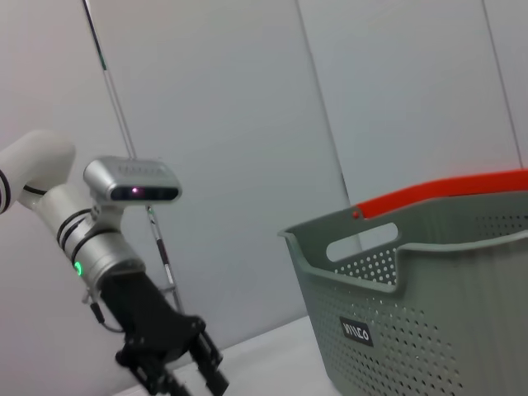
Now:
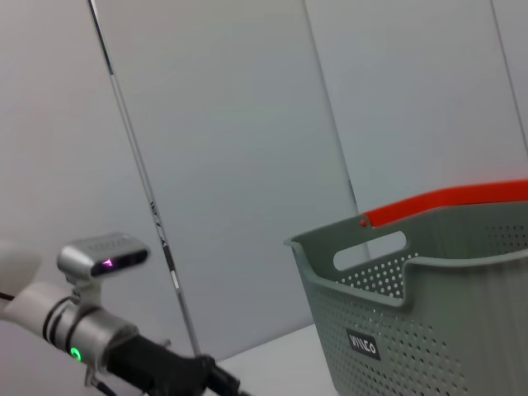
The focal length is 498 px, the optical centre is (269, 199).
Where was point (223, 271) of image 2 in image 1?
[216, 264]
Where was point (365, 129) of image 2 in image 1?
[357, 123]
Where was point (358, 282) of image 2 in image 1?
[350, 273]
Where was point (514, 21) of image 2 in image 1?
[503, 14]
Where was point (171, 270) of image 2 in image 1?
[164, 263]
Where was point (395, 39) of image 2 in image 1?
[386, 32]
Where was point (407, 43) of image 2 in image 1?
[399, 36]
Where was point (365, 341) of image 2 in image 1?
[359, 329]
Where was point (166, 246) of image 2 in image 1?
[159, 239]
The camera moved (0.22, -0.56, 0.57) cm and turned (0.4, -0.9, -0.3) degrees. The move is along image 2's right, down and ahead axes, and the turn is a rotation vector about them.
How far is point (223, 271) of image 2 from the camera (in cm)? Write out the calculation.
Same point in image 1: (216, 264)
Lens distortion: small
With the camera's turn undone = (216, 264) rotated by (-0.4, 0.9, 0.3) degrees = (224, 267)
Parallax in y = 267 - 271 = -4 px, too small to triangulate
Depth ≈ 89.5 cm
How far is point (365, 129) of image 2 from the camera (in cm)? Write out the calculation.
Same point in image 1: (357, 123)
Lens distortion: small
With the camera's turn undone = (357, 123) rotated by (-0.4, 0.9, 0.3) degrees = (365, 127)
Parallax in y = 127 - 129 = -2 px, too small to triangulate
Depth ≈ 86.2 cm
